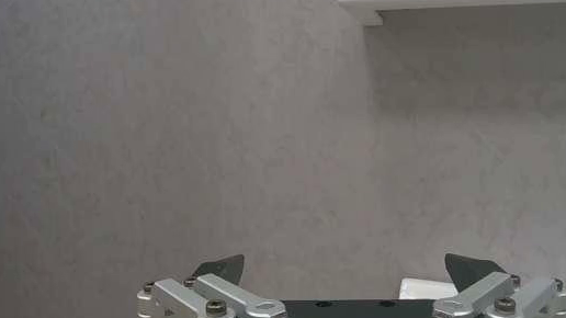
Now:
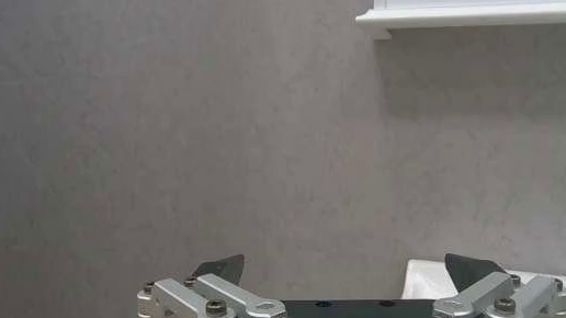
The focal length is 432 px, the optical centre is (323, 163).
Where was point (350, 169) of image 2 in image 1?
[336, 174]
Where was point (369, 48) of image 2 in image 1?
[357, 36]
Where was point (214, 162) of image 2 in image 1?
[185, 165]
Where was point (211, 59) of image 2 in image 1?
[181, 49]
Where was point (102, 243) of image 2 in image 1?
[65, 254]
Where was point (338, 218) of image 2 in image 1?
[322, 230]
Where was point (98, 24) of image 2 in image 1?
[58, 10]
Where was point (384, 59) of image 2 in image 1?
[375, 48]
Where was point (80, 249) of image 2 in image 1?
[42, 260]
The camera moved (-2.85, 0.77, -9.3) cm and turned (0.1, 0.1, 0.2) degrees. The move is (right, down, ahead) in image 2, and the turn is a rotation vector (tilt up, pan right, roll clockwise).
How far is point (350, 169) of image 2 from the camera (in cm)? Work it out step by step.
In image 1: (336, 174)
Lens distortion: small
Without the rotation = (336, 174) rotated by (-0.1, -0.1, -0.2) degrees = (335, 175)
Disparity in x = 335 - 350 = -15 px
Pixels from centre = 335 - 323 = 12 px
Depth = (focal length * move right - pixels from centre * move ahead) / disparity = (432 * (-2.85) - 12 * (-9.3)) / (-15) = (-1231.2 - (-111.6)) / (-15) = -1119.6 / (-15) = 74.6 cm
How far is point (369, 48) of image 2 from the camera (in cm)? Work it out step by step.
In image 1: (357, 36)
Lens distortion: small
Without the rotation = (357, 36) rotated by (-0.1, -0.1, -0.2) degrees = (356, 37)
Disparity in x = 356 - 369 = -13 px
Pixels from centre = 356 - 323 = 33 px
Depth = (focal length * move right - pixels from centre * move ahead) / disparity = (432 * (-2.85) - 33 * (-9.3)) / (-13) = (-1231.2 - (-306.9)) / (-13) = -924.3 / (-13) = 71.1 cm
